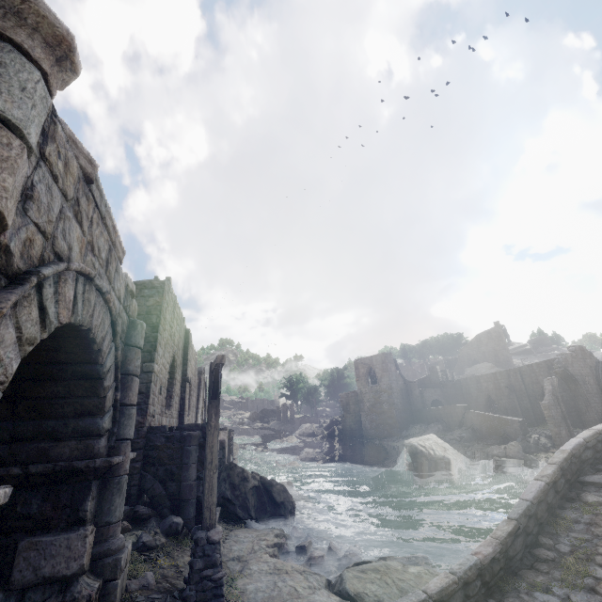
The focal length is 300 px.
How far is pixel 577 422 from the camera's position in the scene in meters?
31.6

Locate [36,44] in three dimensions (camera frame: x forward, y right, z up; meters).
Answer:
(2.24, -1.97, 1.91)

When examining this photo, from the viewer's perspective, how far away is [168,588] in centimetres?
610

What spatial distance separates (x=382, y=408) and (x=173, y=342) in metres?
34.4

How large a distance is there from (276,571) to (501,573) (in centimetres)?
542

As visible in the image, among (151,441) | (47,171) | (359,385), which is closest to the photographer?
(47,171)

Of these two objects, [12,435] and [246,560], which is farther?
[246,560]

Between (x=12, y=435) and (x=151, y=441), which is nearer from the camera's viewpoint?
(x=12, y=435)

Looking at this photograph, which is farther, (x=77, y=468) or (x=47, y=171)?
(x=77, y=468)

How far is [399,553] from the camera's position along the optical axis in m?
12.3

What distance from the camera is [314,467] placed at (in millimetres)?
34781

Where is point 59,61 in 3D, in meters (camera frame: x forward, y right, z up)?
(2.46, -1.97, 1.96)

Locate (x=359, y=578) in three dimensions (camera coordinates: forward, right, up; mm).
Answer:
(7672, 1498, -7084)

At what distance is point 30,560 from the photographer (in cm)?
446

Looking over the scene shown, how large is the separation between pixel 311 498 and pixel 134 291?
1639cm

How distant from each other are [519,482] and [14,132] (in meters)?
28.1

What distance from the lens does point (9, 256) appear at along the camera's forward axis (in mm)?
2500

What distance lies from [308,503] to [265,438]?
52.5 m

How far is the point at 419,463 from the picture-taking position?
79.7 ft

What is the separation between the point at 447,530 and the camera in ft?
51.0

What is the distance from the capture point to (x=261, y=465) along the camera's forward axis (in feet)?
113

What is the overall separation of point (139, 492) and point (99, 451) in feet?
19.5

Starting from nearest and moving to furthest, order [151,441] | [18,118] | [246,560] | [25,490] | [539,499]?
[18,118] → [25,490] → [539,499] → [246,560] → [151,441]
